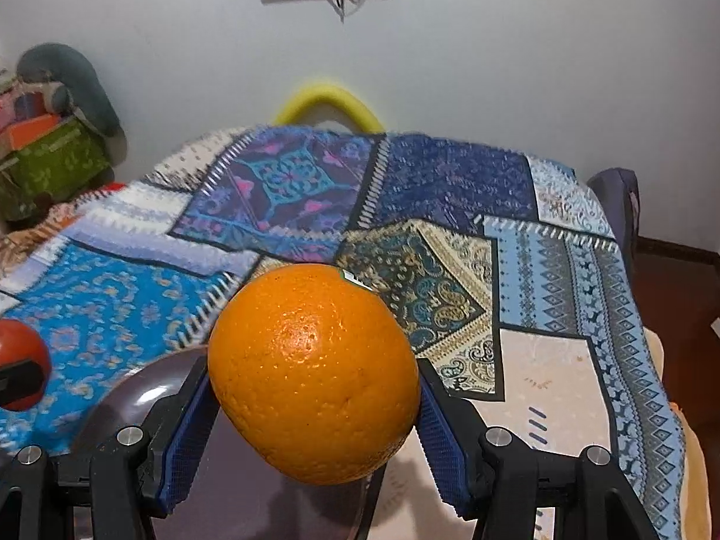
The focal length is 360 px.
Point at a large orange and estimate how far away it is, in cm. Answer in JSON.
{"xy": [310, 360], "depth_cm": 8.0}
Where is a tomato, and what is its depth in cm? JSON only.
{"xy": [6, 342], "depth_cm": 13.2}
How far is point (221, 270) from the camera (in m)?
0.350
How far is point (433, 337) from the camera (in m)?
0.278
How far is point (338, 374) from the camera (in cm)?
7.8
